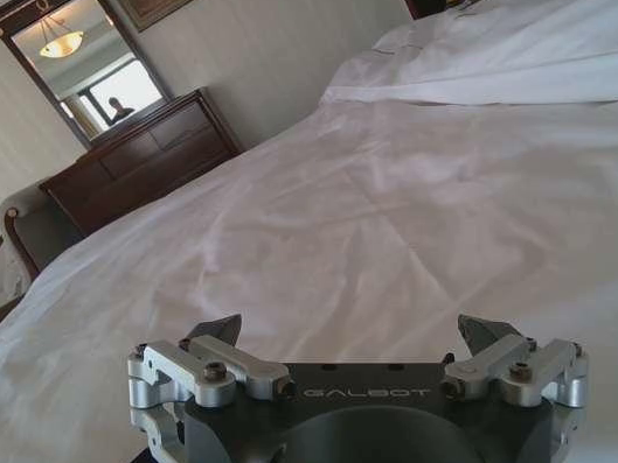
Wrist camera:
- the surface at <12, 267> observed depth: 300.1cm
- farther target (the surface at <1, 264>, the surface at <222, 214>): the surface at <1, 264>
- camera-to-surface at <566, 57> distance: 48.7cm
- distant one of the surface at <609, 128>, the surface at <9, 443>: the surface at <9, 443>
